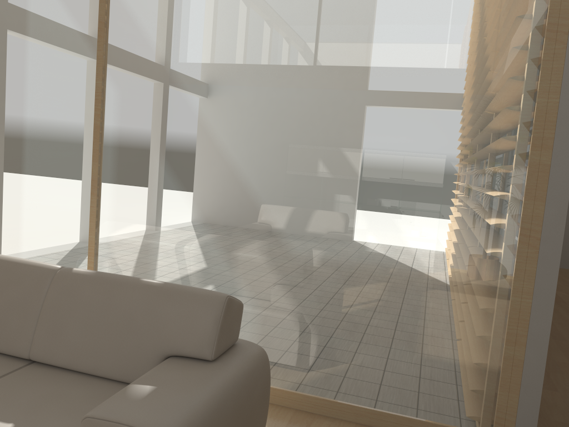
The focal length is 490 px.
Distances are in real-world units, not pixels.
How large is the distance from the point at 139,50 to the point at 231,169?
3.14 feet

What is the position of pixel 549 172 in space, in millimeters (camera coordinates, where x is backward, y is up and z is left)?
(-2428, 201, -1305)

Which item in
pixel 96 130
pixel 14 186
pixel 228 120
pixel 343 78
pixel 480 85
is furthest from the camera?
pixel 14 186

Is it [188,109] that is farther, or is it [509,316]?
[188,109]

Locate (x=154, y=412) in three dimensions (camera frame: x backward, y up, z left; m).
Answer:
(-1.64, -0.66, 0.43)

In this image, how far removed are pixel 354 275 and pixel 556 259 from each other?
1.01 meters

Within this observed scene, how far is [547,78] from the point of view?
240 centimetres

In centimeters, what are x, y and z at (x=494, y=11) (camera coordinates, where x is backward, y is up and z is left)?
(-245, 100, -105)

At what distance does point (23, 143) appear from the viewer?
3.39m

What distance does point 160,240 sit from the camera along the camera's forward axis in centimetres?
310

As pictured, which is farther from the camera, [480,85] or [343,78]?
[343,78]

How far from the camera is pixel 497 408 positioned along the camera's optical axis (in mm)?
2577

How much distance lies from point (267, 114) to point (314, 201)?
57 cm

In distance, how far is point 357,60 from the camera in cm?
266

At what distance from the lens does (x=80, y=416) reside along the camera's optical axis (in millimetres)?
1845

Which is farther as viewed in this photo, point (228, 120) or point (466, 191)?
point (228, 120)

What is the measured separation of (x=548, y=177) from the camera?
2431 millimetres

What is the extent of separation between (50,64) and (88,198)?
3.05ft

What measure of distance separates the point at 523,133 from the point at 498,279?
748mm

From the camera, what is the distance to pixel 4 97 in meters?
3.41

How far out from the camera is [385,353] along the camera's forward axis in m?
2.73

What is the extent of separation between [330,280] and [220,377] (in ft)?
3.33

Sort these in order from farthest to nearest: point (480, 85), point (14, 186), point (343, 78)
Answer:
1. point (14, 186)
2. point (343, 78)
3. point (480, 85)
